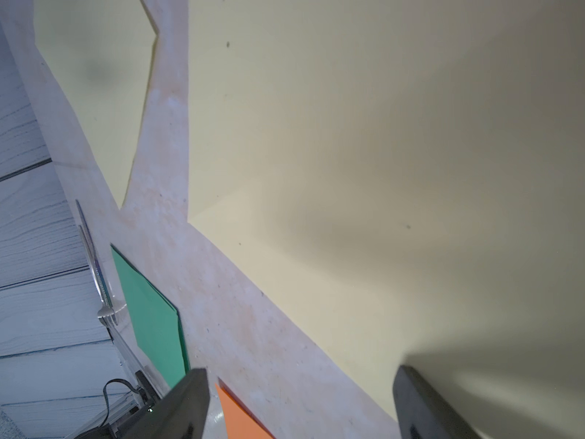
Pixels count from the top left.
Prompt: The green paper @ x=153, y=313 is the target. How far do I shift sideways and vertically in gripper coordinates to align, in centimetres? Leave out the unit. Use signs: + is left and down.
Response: 17.9, 12.2

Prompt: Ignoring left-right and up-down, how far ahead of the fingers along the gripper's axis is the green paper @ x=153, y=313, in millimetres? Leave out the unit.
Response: 156

